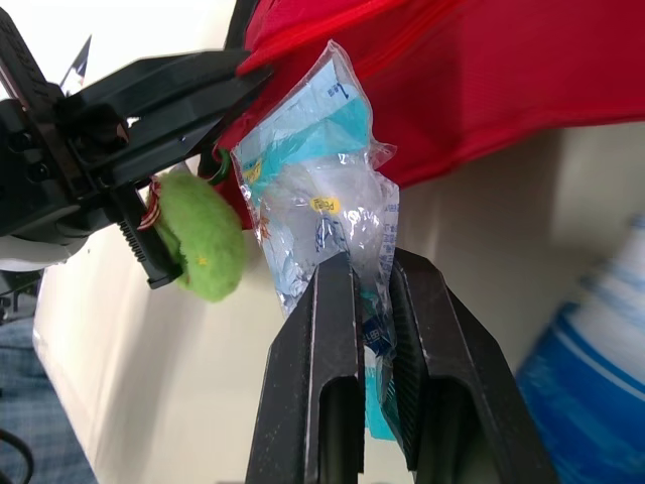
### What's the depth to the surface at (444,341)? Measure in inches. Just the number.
2.5

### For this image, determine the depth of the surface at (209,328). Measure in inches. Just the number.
8.4

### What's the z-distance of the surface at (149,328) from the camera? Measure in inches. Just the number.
10.6

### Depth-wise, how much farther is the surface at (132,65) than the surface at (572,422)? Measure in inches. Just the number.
1.7

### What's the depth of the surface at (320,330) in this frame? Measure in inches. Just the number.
2.6

